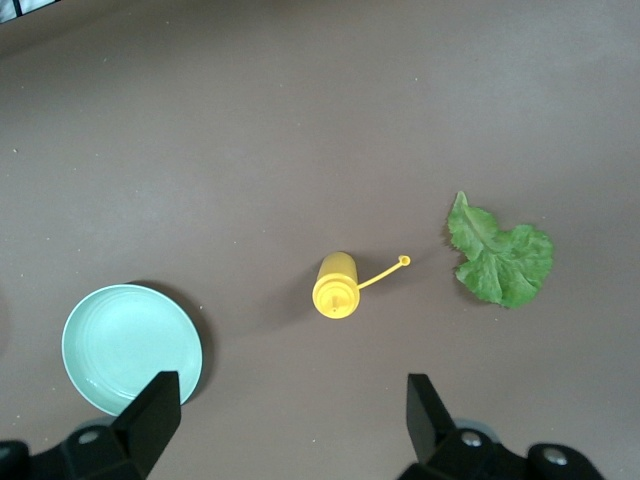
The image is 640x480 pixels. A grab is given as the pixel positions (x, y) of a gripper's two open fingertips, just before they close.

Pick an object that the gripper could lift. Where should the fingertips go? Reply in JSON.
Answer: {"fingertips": [[305, 289], [367, 292]]}

